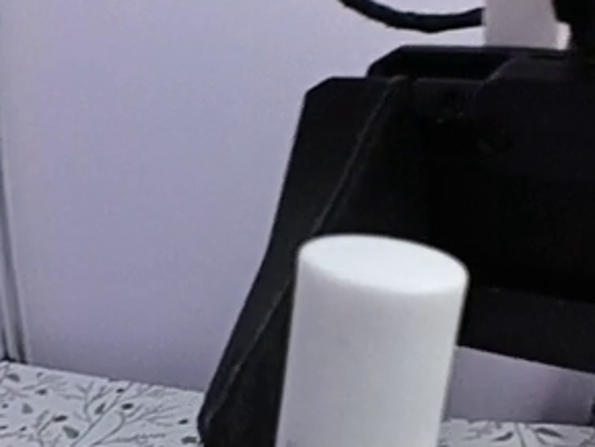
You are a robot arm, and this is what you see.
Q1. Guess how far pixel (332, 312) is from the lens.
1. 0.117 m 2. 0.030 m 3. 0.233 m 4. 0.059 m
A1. 4

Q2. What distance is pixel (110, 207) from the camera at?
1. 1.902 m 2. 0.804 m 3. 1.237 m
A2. 2

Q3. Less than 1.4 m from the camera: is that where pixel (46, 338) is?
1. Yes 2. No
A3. 1

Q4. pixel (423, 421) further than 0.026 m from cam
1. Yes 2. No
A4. 1

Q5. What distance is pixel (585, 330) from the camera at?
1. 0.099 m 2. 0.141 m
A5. 2

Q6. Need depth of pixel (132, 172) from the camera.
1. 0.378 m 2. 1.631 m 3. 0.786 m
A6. 3

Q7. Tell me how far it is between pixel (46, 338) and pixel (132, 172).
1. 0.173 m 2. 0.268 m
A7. 2

